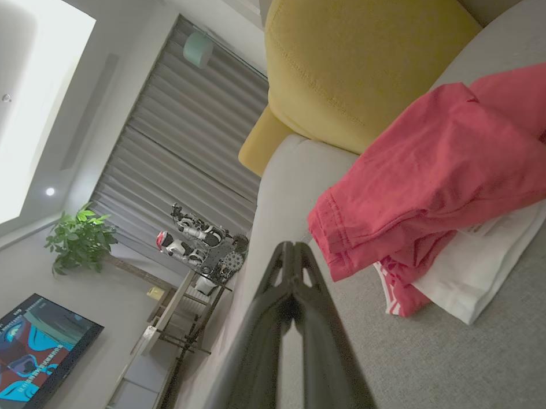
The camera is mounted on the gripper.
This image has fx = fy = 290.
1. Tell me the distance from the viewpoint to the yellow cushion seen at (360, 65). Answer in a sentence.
The depth of the yellow cushion seen at (360, 65) is 1.8 feet.
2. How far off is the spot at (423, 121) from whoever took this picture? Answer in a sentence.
The depth of the spot at (423, 121) is 0.8 feet.
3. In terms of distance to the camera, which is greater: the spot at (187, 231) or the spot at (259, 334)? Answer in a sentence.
Of the spot at (187, 231) and the spot at (259, 334), the one farther from the camera is the spot at (187, 231).
